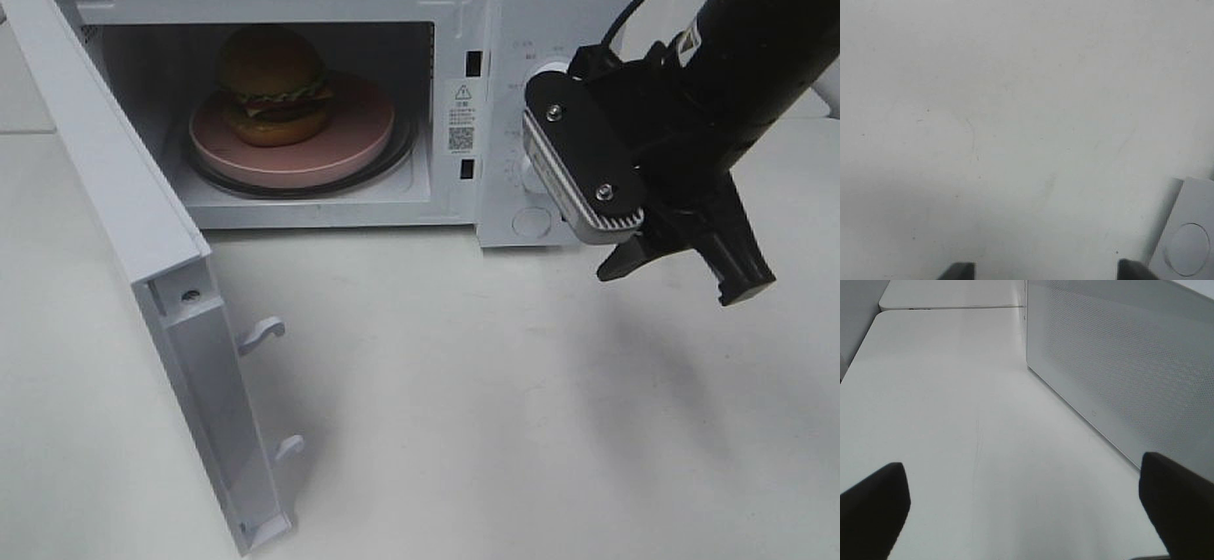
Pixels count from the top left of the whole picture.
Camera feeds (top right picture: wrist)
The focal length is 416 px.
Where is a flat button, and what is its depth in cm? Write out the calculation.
Position in the image: (1189, 249)
Edge pixels: (1174, 270), (1204, 229)
Apparent size = √((1204 − 1174)² + (270 − 229)²) = 51 px
Real size ≈ 3.6 cm
Depth = focal length × real size / apparent size = 416 × 3.6 / 51 = 29.4 cm
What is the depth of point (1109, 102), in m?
0.282
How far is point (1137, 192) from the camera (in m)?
0.306
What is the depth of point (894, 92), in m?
0.238
